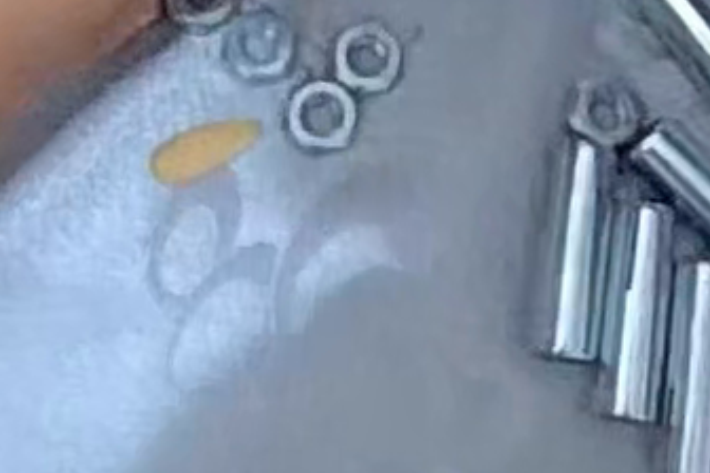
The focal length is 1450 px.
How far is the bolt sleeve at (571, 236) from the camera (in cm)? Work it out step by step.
Opposite edges: (584, 137), (567, 362)
True size ≈ 4.1 cm
Size in the image = √((584 - 567)² + (362 - 137)²) = 226 px
Distance from the camera = focal length × true size / size in the image = 1450 × 4.1 / 226 = 26.3 cm
